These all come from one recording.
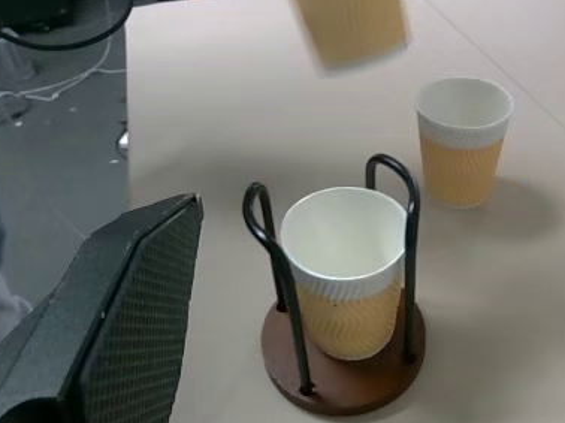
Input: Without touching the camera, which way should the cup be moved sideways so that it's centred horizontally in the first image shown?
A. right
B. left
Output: B
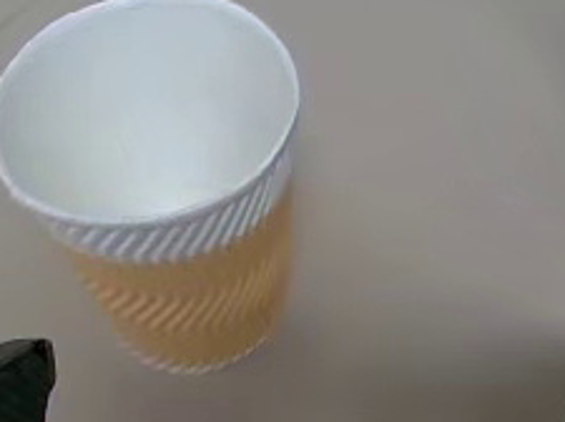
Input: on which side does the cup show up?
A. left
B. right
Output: A
